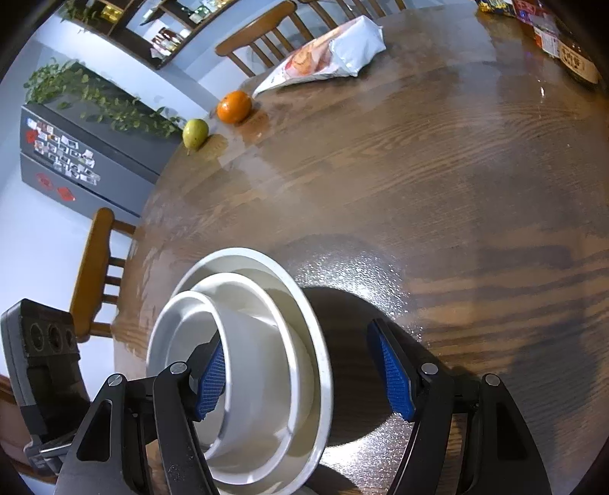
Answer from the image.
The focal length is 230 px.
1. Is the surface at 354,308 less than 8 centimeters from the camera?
no
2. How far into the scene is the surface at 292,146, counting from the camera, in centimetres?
22.3
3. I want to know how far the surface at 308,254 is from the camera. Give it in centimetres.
16.4
